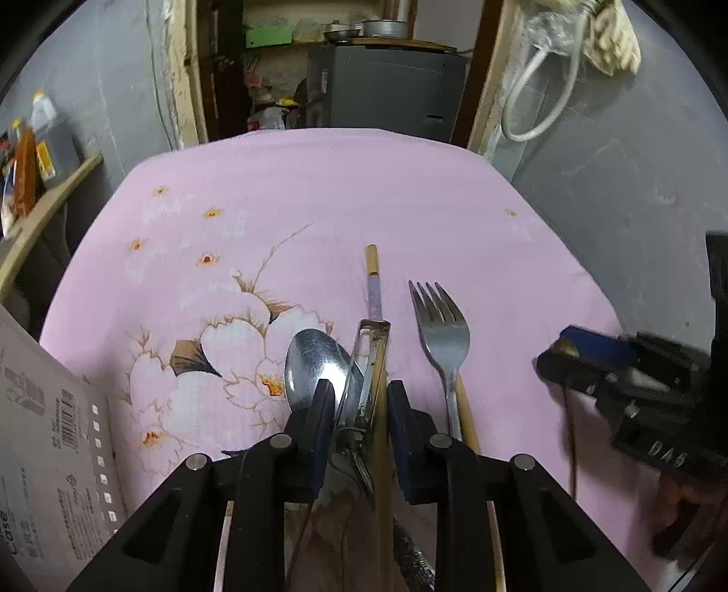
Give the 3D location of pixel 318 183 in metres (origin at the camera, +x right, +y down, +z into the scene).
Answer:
(-0.034, -0.112, 0.213)

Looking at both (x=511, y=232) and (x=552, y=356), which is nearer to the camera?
(x=552, y=356)

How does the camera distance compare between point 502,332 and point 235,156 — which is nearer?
point 502,332

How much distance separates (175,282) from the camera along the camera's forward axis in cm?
15.0

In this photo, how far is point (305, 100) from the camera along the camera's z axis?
3.408ft

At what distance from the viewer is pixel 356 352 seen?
136 mm

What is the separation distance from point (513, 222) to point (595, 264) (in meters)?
0.45

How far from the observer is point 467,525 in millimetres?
44

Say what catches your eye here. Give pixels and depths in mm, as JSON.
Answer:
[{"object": "pink cloth", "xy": [410, 191], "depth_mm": 225}, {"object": "peeler", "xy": [371, 364], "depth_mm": 132}]

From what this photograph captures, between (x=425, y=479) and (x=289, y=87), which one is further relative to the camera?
(x=289, y=87)

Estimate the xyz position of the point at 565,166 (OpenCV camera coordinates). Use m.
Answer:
(0.494, -0.361, 0.461)

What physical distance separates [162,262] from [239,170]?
0.372ft

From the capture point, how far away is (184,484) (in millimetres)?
54

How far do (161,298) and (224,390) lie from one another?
79 millimetres

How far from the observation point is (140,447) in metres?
0.10

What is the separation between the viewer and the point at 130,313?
0.441ft

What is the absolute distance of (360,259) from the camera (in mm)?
174

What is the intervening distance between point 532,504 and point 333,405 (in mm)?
81
